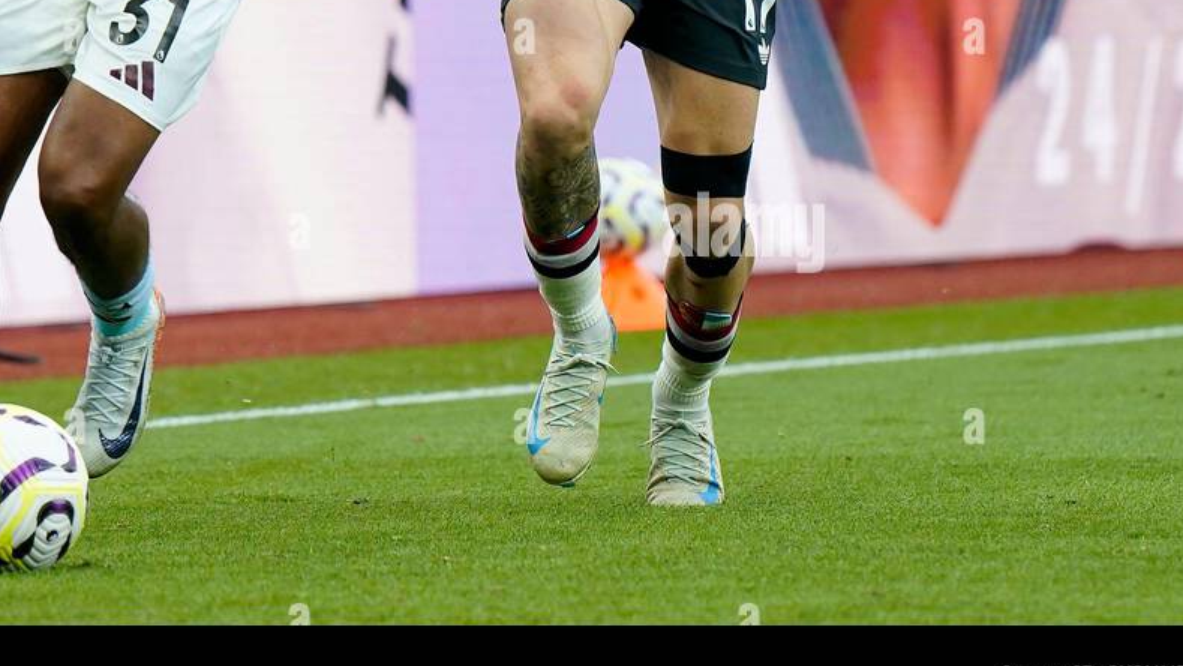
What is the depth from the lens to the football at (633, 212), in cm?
1225.8
